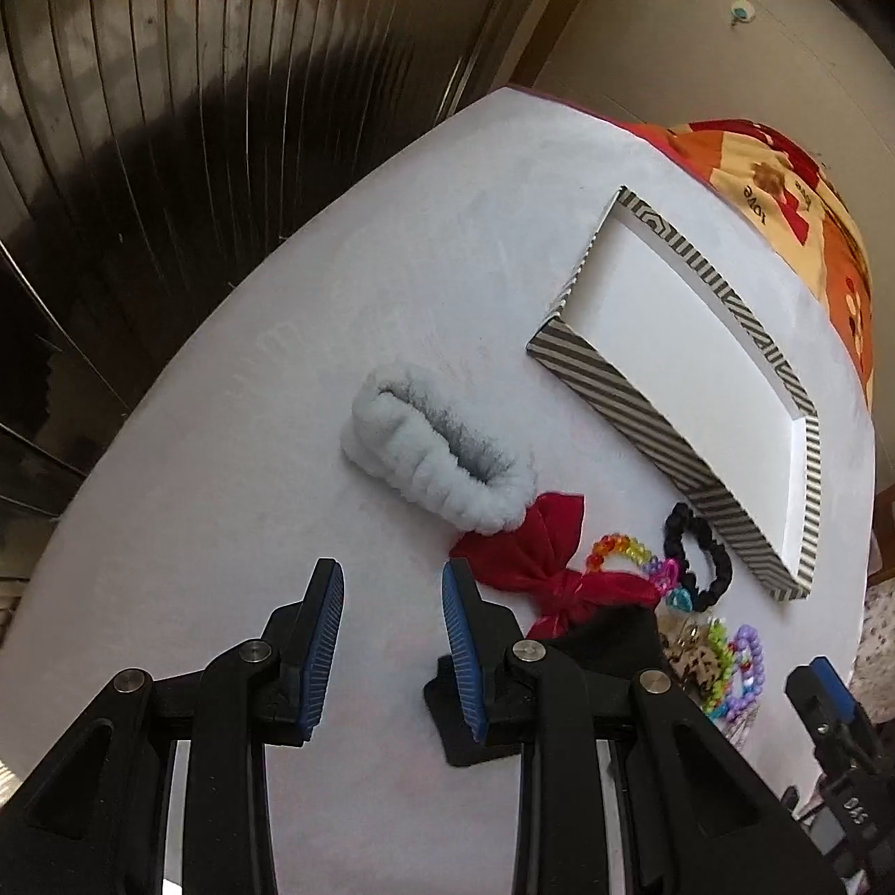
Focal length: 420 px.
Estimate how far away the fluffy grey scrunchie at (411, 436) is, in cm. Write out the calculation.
True size: about 7.8 cm
Opposite edges: (358, 394), (526, 508)
Apparent size = sqrt((526 - 358)^2 + (508 - 394)^2) = 203 px
Depth = focal length * true size / apparent size = 420 * 7.8 / 203 = 16.1 cm
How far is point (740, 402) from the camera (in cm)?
28.9
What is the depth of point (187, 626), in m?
0.157
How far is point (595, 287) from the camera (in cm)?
26.7
